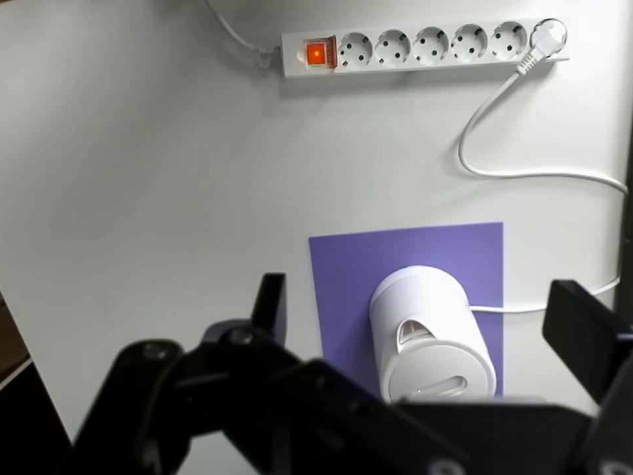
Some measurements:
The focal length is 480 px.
How far away from the viewer does the lit orange switch sit? Tell me briefly.
55.6 cm, roughly.

Do you see a white table anywhere?
yep

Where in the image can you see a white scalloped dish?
I don't see the white scalloped dish anywhere in the frame.

Where in the image can you see a white power strip?
(378, 63)

Point to a kettle.
(430, 316)

